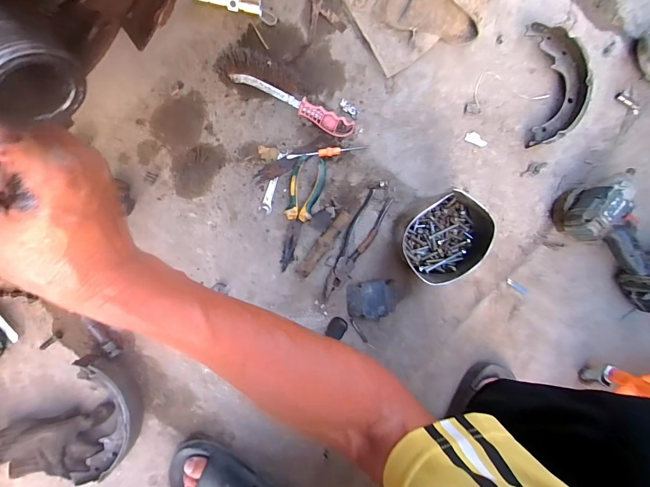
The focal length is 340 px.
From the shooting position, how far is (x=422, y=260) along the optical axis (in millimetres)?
566

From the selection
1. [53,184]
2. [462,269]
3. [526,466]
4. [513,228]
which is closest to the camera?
[53,184]

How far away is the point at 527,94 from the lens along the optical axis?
0.595 meters

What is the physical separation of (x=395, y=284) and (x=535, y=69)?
0.449 meters

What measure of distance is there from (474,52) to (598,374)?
0.603 m

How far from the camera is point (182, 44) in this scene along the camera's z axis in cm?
52.9

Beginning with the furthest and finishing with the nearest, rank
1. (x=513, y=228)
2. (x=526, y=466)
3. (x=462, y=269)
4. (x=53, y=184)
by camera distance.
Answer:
(x=513, y=228) > (x=462, y=269) > (x=526, y=466) > (x=53, y=184)

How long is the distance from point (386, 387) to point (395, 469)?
5.8 cm

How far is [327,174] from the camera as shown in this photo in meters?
0.580

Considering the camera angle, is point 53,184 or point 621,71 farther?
point 621,71

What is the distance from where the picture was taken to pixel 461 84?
23.00 inches

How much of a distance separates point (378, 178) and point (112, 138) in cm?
43.6

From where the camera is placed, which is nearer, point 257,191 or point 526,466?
point 526,466

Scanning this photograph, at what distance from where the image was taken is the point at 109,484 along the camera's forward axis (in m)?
0.567

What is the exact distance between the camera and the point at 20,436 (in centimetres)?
52.5

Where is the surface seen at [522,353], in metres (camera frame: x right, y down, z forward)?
(0.359, 0.201, 0.613)

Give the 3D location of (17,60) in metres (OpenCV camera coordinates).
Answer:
(-0.117, -0.070, 0.128)

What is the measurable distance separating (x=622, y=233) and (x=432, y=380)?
15.85 inches

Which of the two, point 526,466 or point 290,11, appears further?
point 290,11

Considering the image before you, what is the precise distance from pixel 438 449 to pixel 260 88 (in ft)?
1.759

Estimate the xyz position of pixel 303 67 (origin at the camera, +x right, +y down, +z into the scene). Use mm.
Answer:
(-36, -289, 554)

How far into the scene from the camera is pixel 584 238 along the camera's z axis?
0.567m

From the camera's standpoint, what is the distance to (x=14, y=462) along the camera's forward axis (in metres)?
0.529
